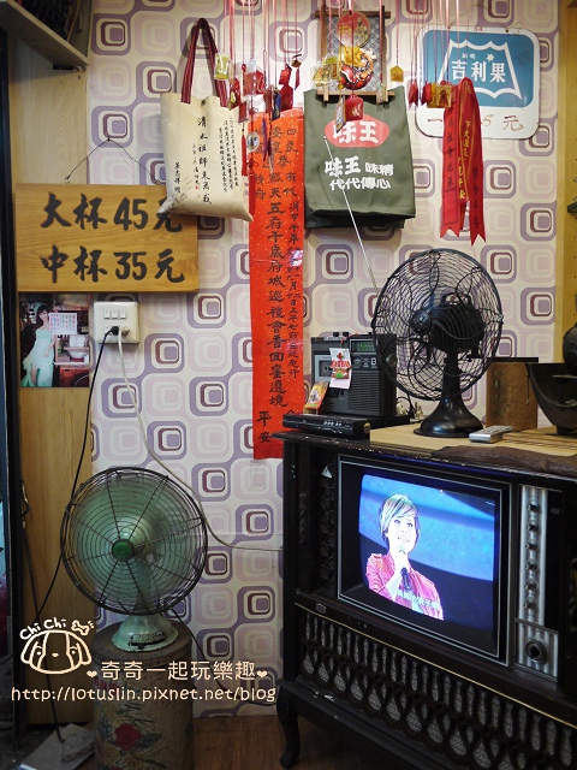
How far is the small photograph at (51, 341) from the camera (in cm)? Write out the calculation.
Opposite edges: (52, 294), (52, 387)
Physical size ≈ 27.3 cm
Size in the image = 387 − 294 = 93 px
Focal length ≈ 620 px
Depth = focal length × physical size / size in the image = 620 × 27.3 / 93 = 182.0 cm
